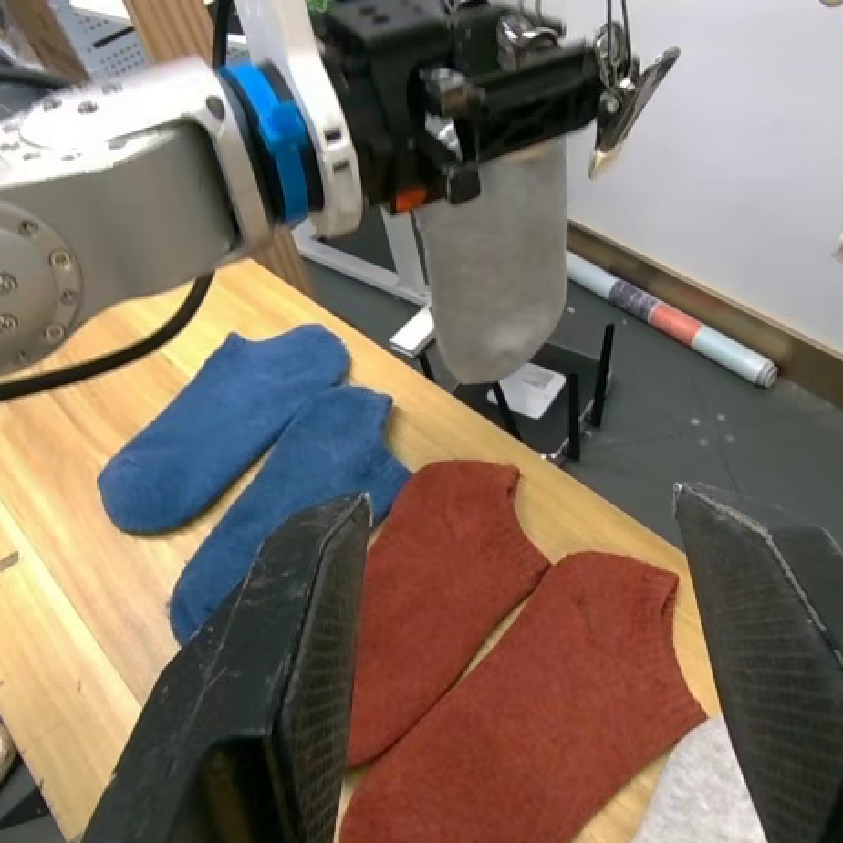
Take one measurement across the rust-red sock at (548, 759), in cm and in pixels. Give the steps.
Actual size ≈ 7.7 cm
Opposite edges: (462, 682), (599, 805)
Size in the image = √((599 - 462)² + (805 - 682)²) = 184 px
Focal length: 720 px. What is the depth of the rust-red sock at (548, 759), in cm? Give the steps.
Distance = focal length × actual size / size in the image = 720 × 7.7 / 184 = 30.1 cm
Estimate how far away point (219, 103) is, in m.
0.201
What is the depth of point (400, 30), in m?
0.209
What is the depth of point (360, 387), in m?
0.441
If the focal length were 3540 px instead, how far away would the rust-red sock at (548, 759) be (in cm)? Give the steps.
Distance = focal length × actual size / size in the image = 3540 × 7.7 / 184 = 148.1 cm
